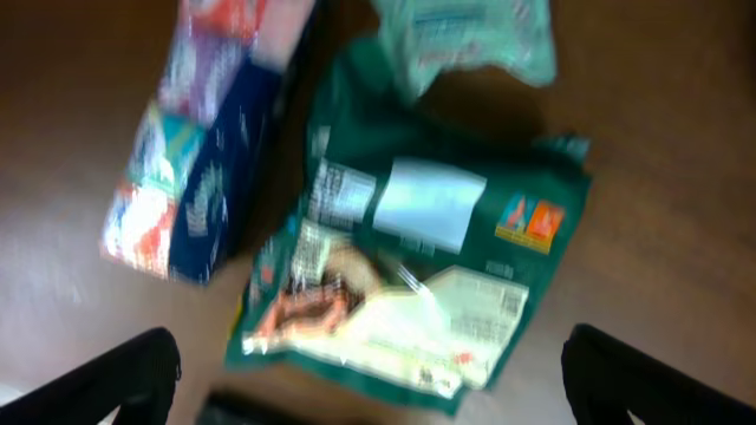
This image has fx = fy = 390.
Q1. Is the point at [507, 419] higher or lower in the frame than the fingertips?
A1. lower

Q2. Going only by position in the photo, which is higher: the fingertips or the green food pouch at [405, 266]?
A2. the green food pouch at [405, 266]

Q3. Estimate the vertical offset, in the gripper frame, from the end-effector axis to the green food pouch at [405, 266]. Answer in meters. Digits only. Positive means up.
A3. -0.056

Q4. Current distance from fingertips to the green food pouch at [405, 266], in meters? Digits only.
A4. 0.133

